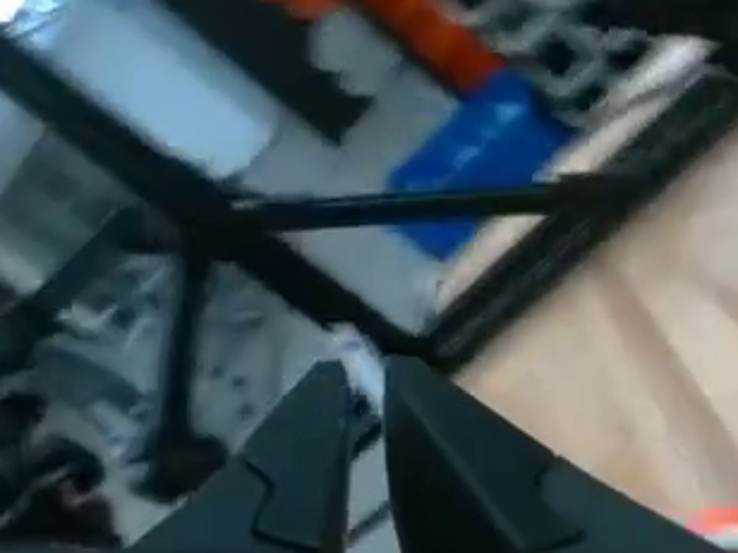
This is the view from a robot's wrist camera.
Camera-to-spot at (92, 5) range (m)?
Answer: 4.04 m
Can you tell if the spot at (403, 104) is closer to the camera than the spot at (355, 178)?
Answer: yes
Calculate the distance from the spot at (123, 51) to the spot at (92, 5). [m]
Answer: 0.29 m
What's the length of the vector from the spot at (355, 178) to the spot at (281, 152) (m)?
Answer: 0.43 m
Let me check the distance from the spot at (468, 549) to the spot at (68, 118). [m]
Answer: 0.57 m
